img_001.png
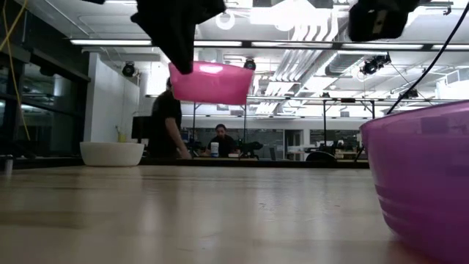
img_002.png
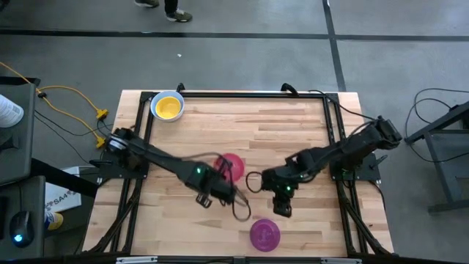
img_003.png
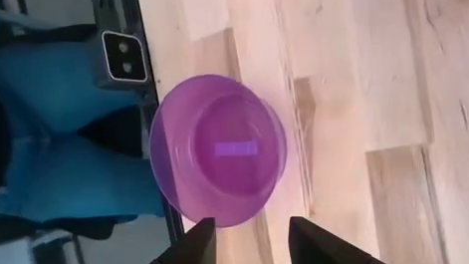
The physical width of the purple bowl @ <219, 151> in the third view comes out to 0.117 metres.
